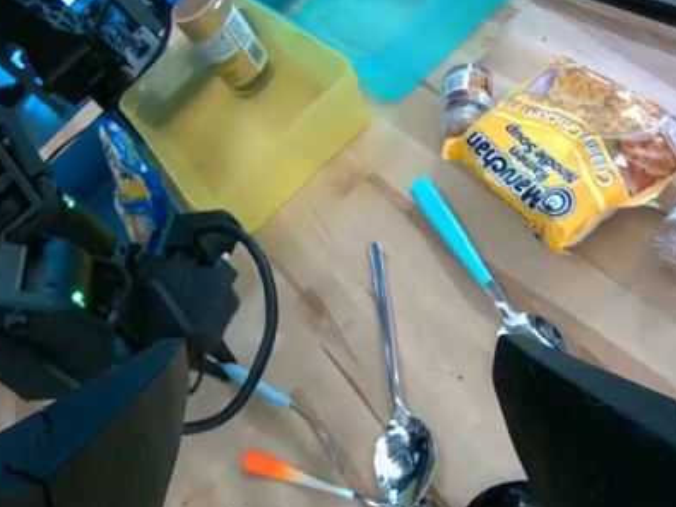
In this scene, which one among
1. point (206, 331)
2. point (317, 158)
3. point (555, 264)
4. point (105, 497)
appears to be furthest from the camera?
point (317, 158)

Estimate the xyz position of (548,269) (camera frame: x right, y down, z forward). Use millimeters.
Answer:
(143, 11, 389)

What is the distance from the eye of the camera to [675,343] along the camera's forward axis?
13.24 inches

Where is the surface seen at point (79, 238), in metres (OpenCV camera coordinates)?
(-0.153, -0.009, 0.320)

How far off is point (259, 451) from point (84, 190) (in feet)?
1.388

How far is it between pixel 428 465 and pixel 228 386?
7.33 inches

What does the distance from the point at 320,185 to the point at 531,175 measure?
0.650ft

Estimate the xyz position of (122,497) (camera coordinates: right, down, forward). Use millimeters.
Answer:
(-30, 33, 73)

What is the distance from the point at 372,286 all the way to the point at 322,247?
65 mm

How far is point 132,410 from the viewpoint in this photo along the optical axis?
2.98 inches

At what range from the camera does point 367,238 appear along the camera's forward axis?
0.468m

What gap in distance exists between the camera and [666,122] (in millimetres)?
360

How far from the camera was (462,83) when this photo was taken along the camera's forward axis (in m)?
0.449

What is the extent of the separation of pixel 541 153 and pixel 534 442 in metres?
0.321

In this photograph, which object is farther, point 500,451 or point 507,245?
point 507,245

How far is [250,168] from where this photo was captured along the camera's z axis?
1.554 feet

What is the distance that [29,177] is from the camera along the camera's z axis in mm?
282

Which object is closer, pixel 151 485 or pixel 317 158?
pixel 151 485

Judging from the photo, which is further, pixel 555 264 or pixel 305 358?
pixel 305 358

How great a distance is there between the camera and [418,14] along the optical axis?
19.28 inches

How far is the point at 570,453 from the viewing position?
8.8 cm

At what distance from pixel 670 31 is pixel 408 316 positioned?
0.291 metres

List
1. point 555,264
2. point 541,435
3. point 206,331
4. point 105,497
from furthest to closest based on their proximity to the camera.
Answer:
point 555,264 → point 206,331 → point 541,435 → point 105,497
